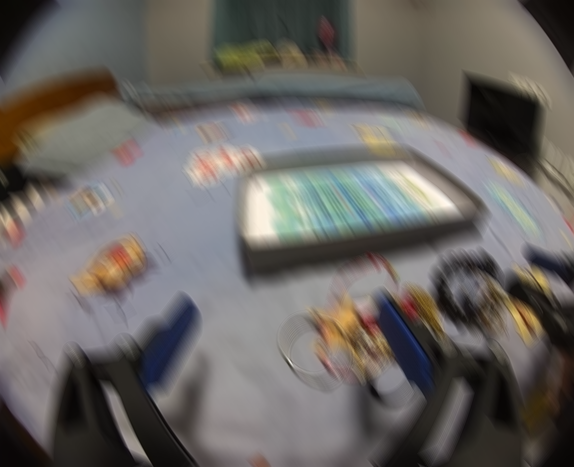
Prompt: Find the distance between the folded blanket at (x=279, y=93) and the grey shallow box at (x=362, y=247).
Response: Approximately 112.3 cm

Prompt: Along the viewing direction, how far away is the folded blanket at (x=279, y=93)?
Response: Approximately 99.6 cm

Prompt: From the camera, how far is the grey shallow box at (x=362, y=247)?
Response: Approximately 18.9 cm

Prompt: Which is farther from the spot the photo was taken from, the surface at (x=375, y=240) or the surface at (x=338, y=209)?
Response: The surface at (x=338, y=209)

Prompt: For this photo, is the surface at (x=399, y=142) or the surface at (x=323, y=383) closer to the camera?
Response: The surface at (x=323, y=383)

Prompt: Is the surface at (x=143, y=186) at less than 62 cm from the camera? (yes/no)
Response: Yes

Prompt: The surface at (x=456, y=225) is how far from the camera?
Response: Approximately 19.5 cm

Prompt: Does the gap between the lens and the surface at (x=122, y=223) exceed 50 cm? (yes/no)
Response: No

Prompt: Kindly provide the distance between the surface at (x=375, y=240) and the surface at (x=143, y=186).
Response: Approximately 40.2 cm

